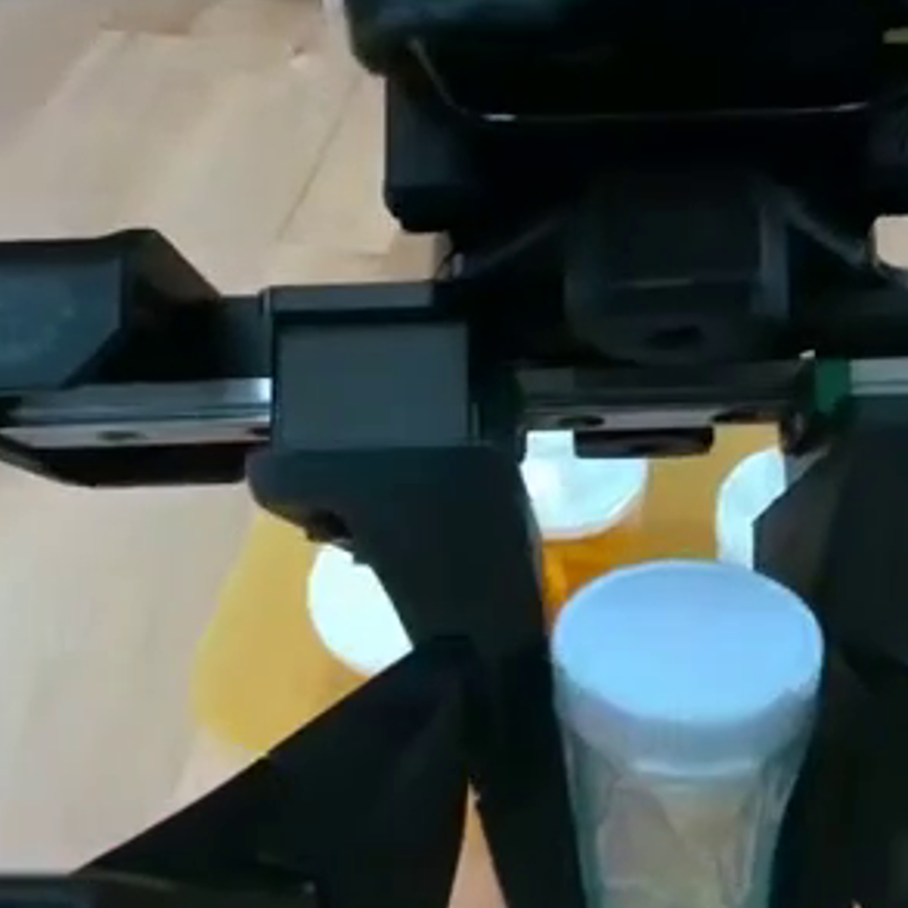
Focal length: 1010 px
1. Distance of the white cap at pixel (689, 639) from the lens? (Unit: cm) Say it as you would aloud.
ten centimetres
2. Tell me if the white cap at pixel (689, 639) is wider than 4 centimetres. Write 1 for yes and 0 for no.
0
